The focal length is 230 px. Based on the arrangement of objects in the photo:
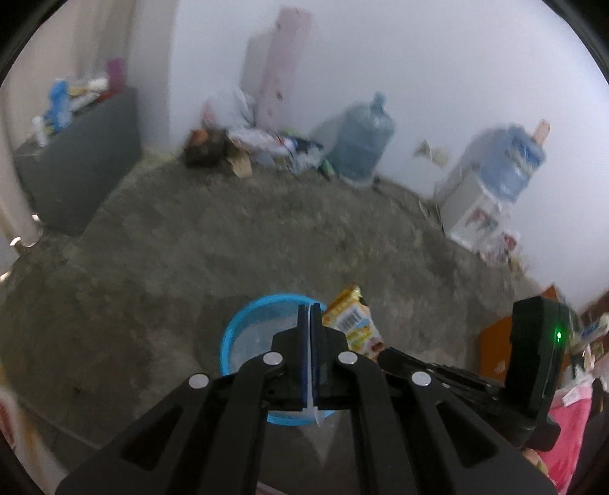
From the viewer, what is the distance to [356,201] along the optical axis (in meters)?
1.05

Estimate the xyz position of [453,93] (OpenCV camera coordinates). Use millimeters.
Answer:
(752, -821, 785)

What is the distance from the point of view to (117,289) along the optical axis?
0.52 m

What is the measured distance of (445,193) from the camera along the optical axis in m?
1.22

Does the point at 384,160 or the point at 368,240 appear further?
the point at 384,160

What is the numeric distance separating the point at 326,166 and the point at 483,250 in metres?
1.09

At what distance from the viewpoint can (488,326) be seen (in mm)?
831

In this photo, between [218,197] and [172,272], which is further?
[218,197]

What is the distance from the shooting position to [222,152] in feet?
3.00

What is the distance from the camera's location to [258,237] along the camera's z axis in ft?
2.53

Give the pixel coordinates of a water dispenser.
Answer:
(491, 182)

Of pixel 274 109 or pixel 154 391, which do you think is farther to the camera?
pixel 274 109

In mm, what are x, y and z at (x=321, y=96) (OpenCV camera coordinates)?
(86, -824, 998)

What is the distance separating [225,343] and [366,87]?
47.41 inches

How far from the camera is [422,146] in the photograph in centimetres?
106.0

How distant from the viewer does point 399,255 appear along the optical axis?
0.91 meters

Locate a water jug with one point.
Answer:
(362, 140)

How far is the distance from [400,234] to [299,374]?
1.04 m

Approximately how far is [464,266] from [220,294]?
1154 mm
